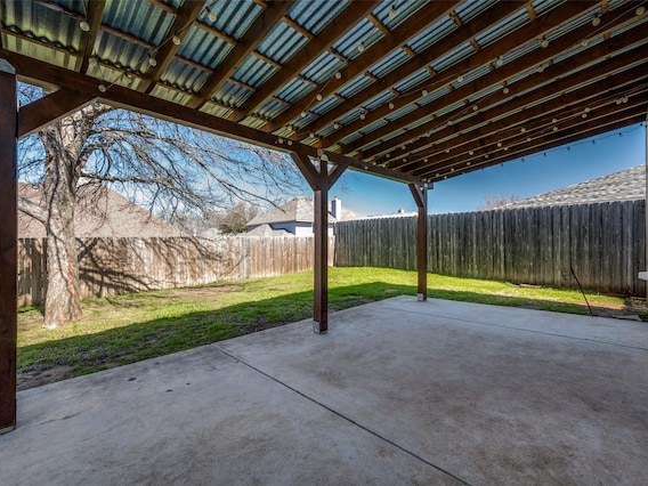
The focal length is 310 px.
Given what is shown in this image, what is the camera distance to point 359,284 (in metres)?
8.54

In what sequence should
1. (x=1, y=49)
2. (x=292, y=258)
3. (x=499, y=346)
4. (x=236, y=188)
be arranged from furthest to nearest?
(x=292, y=258) > (x=236, y=188) > (x=499, y=346) > (x=1, y=49)

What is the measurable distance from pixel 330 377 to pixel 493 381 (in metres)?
1.44

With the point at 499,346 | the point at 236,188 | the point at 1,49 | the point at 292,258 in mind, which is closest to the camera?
the point at 1,49

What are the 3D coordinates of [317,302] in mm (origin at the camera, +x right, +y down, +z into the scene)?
(-75, 821, 4263)

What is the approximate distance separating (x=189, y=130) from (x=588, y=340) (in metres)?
7.14

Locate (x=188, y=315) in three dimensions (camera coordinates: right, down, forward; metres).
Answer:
(-2.34, 1.26, 5.54)

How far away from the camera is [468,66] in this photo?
284 cm

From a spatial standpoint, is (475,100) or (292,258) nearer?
(475,100)

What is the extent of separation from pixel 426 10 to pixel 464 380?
2.98 metres

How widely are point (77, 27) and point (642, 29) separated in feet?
15.0

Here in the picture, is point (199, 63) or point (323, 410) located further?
point (199, 63)

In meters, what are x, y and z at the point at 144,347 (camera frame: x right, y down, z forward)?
(-2.18, 1.28, 3.91)

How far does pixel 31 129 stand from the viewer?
236cm

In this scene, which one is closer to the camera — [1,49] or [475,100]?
[1,49]

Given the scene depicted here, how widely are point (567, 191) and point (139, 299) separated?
12.2 metres

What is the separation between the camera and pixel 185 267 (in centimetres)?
900

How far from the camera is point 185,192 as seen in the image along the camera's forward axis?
6.27 m

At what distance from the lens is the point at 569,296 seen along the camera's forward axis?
6301mm

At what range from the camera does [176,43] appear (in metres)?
2.30

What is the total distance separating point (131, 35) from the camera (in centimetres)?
241

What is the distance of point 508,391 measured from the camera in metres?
2.46

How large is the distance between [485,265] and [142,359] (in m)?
8.45
